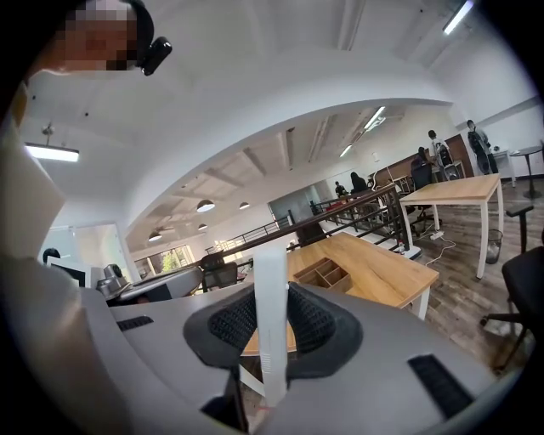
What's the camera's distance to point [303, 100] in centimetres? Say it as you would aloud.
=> one hundred thirty-eight centimetres
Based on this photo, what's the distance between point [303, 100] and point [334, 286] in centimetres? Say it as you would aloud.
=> two hundred eleven centimetres
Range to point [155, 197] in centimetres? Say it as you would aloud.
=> one hundred eighty centimetres
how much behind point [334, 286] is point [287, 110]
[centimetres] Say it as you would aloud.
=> ninety-one centimetres
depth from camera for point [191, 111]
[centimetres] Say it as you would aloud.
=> one hundred fifty-one centimetres
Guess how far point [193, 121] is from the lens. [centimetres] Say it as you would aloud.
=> one hundred fifty-four centimetres
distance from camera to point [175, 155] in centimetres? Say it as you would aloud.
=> one hundred sixty-five centimetres
